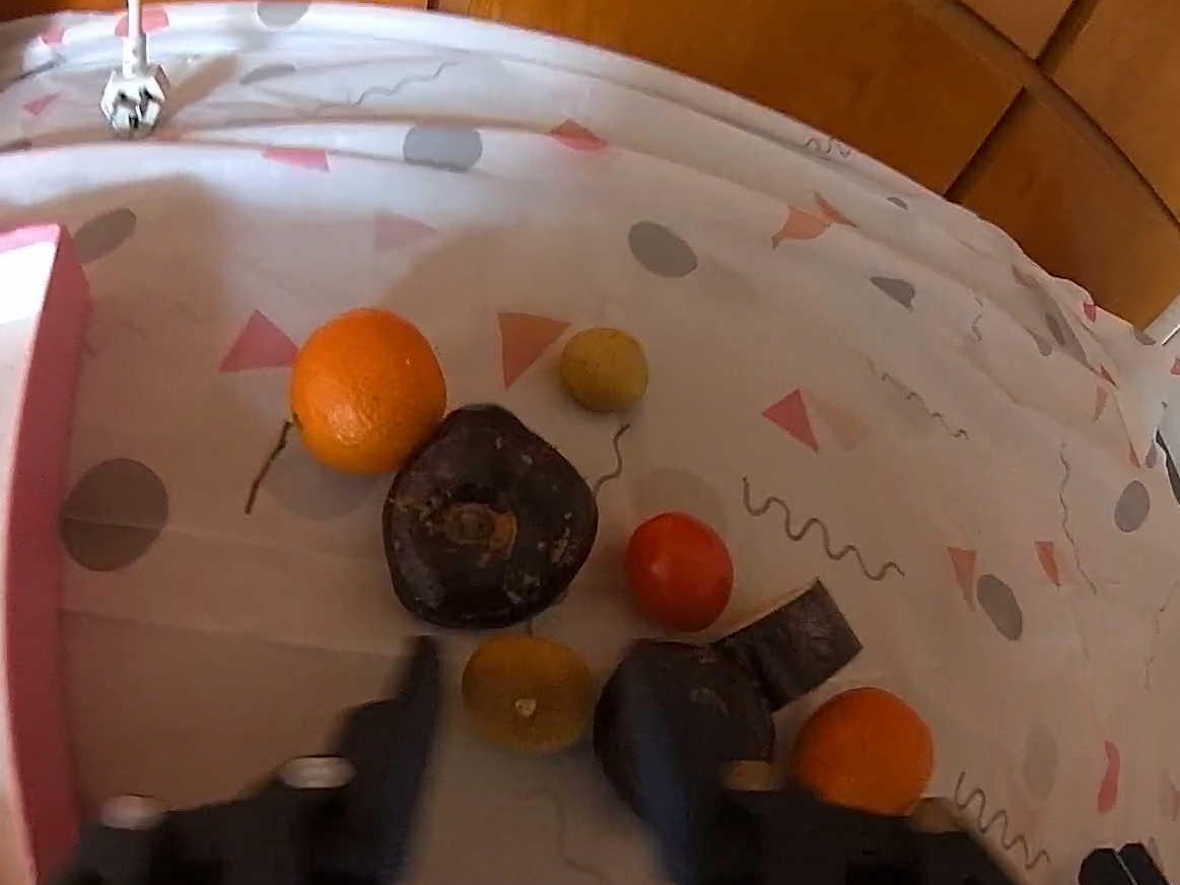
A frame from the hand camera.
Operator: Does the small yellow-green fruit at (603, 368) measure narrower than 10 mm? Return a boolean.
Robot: false
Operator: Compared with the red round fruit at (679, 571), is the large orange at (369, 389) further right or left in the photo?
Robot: left
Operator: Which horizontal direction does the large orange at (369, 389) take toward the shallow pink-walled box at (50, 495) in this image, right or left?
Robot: left
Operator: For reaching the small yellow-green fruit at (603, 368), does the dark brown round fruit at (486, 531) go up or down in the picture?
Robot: up
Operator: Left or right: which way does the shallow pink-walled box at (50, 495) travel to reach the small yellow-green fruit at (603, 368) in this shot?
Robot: right
